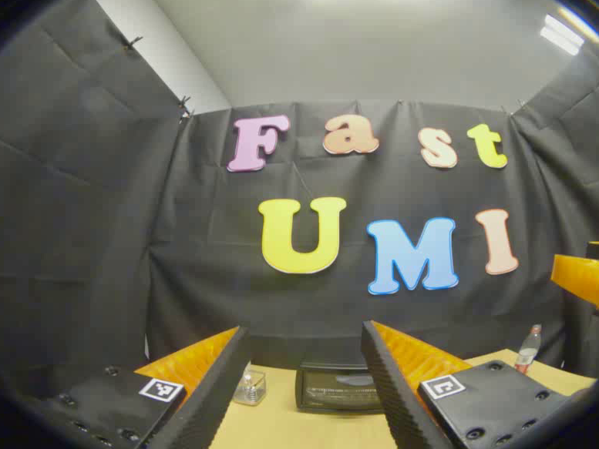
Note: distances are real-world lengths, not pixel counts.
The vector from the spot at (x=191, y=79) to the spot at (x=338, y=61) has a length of 153.2 cm.
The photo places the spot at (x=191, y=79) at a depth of 194.3 cm.
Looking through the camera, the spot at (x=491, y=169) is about 93.0 cm away.
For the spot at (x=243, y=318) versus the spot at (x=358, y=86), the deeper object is the spot at (x=358, y=86).
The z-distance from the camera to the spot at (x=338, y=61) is 196.2 cm.
